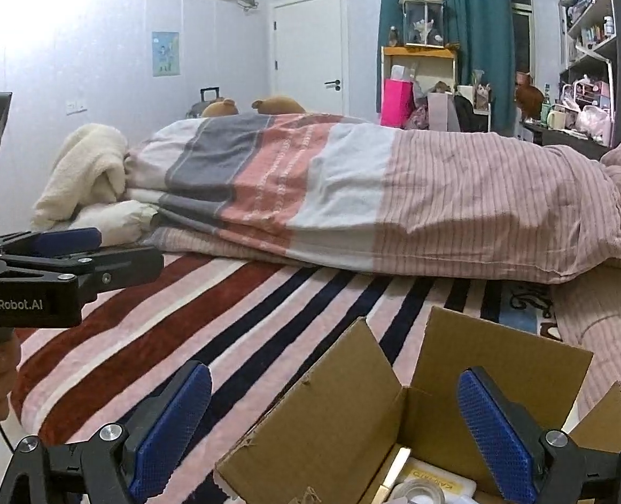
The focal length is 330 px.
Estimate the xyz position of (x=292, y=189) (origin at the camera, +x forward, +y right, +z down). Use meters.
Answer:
(0.637, -0.036, -0.122)

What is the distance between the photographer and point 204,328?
470 millimetres

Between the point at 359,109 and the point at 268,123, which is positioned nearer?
the point at 268,123

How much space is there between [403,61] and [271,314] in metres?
2.71

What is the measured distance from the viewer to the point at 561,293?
44.0cm

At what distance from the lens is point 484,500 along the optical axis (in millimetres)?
202

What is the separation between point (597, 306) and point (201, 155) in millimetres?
853

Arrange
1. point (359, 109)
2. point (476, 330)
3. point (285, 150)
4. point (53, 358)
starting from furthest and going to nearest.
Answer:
point (359, 109) > point (285, 150) > point (53, 358) > point (476, 330)

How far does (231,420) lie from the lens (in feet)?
1.06

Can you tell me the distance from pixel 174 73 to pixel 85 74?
2.674 feet

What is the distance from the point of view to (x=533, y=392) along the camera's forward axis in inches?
6.91

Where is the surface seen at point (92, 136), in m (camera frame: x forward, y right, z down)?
(0.728, -0.607, -0.329)

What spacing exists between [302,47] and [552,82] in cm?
241.3

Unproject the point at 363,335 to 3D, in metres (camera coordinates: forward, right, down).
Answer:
(0.219, 0.036, 0.057)

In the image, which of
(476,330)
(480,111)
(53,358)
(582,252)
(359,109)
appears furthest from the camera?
(359,109)

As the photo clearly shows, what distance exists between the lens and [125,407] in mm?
325

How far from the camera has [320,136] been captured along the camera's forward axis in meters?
0.72

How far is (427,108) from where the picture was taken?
2.30 metres

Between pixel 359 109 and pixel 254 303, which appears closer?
pixel 254 303

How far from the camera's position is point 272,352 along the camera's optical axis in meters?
0.42

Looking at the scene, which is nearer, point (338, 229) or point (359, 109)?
point (338, 229)

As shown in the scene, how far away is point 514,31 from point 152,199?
116.26 inches

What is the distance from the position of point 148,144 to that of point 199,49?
92.34 inches
